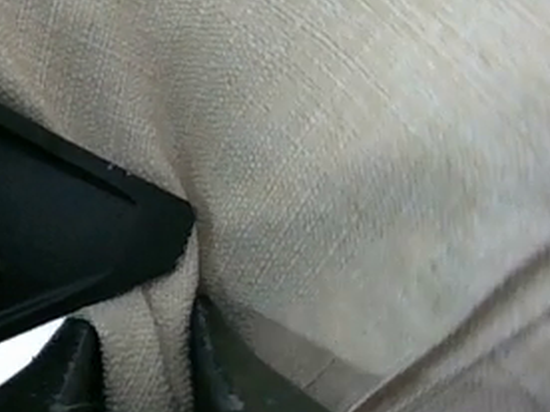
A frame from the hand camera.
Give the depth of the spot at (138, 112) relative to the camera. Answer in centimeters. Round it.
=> 14
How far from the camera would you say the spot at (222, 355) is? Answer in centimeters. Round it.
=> 12
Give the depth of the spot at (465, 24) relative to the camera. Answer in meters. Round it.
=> 0.11
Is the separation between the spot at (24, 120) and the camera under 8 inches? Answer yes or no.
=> yes
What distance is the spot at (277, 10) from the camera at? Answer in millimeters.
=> 126
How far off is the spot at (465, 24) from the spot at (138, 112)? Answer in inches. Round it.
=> 2
